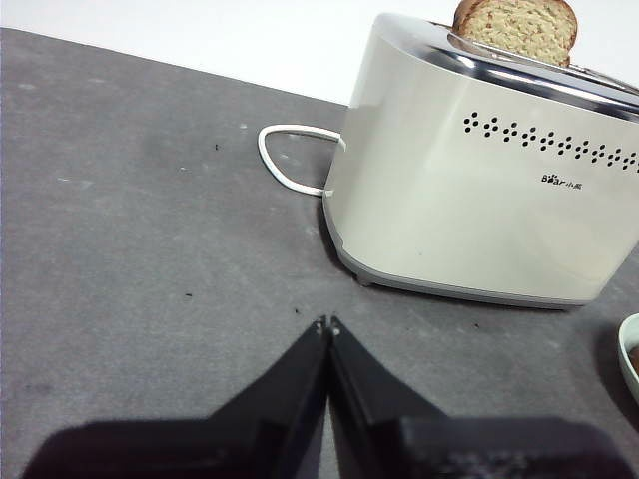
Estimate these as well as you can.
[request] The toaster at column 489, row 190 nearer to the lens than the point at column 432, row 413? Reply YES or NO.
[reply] NO.
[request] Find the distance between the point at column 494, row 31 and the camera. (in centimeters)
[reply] 34.9 cm.
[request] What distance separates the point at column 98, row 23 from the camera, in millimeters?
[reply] 667 mm.
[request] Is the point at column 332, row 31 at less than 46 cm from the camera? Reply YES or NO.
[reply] NO.
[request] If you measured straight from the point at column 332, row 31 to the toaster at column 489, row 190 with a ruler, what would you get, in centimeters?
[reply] 52.1 cm.
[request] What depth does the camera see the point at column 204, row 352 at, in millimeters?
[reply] 267 mm.
